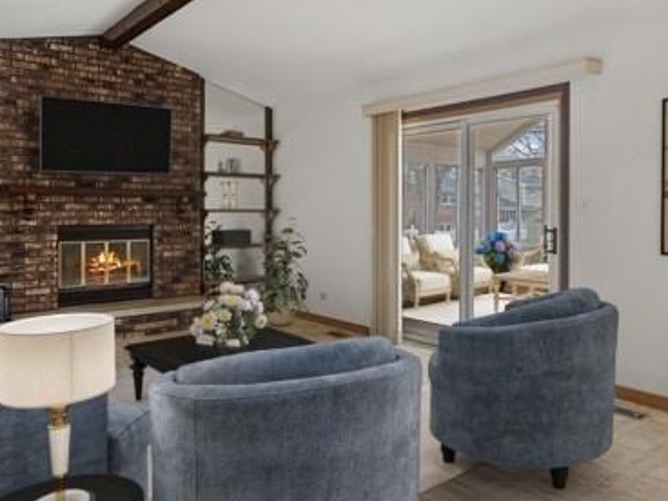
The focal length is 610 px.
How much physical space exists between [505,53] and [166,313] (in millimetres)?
4192

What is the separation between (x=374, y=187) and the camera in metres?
5.95

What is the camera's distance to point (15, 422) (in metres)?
2.08

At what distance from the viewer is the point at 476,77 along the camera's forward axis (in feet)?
16.2

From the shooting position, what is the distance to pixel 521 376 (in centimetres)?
265

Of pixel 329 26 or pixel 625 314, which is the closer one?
pixel 625 314

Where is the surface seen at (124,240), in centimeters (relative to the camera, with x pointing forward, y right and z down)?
(652, -216, -12)

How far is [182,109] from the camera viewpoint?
6.76 m

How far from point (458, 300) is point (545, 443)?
3.40m

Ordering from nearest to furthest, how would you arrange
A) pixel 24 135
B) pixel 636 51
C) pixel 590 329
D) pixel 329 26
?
pixel 590 329, pixel 636 51, pixel 329 26, pixel 24 135

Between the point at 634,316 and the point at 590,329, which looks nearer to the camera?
the point at 590,329

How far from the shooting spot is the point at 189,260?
22.6 ft

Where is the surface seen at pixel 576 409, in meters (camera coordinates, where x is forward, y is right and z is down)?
(2.70, 1.09, 0.71)

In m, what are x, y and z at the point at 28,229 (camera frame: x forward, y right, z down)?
(5.97, -2.87, -0.21)

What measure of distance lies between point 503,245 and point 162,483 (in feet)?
12.5

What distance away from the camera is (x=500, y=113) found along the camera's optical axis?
489cm

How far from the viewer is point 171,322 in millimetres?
6564

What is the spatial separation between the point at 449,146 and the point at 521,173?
88cm

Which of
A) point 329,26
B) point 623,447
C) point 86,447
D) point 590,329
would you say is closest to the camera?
point 86,447

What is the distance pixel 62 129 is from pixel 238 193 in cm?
207

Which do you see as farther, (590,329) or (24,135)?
(24,135)

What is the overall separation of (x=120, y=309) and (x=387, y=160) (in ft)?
9.96

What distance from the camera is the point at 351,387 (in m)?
1.73
